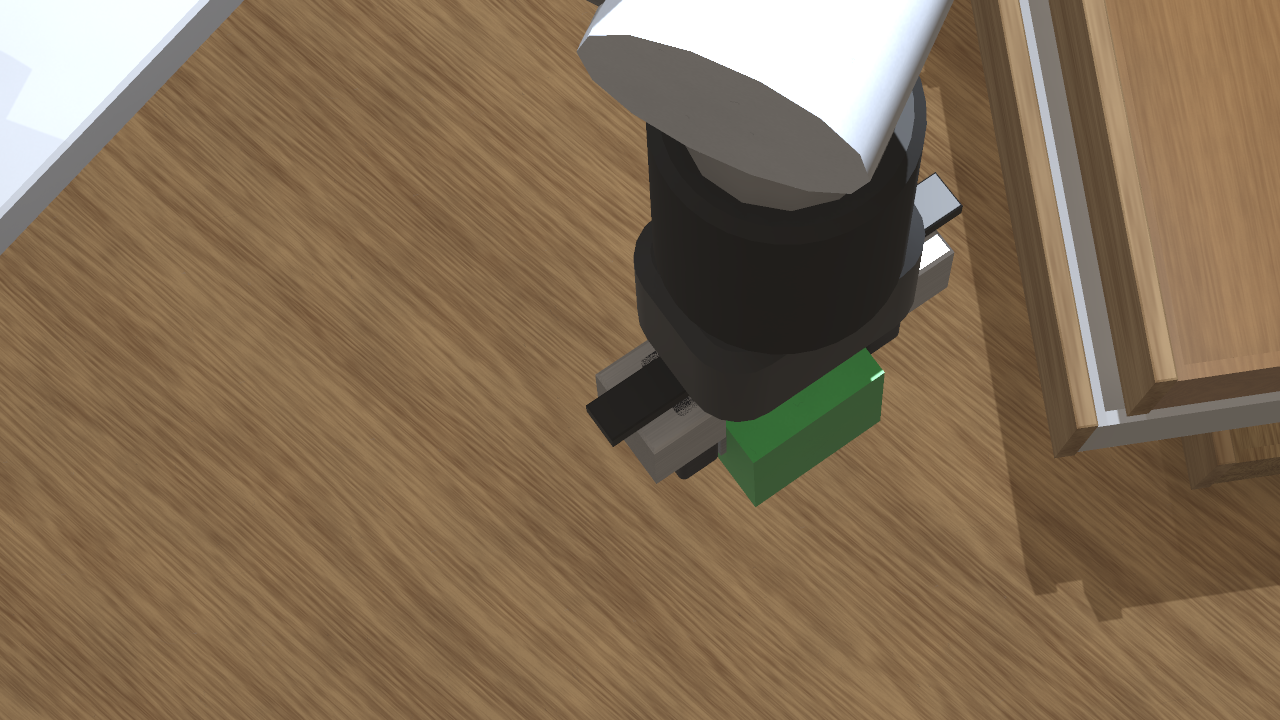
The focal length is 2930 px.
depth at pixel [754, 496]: 0.844 m
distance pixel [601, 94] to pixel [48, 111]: 1.003 m
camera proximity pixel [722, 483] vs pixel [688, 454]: pixel [688, 454]
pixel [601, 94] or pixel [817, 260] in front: pixel [817, 260]
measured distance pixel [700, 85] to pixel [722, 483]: 1.337 m
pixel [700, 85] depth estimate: 0.580 m
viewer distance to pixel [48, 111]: 0.983 m
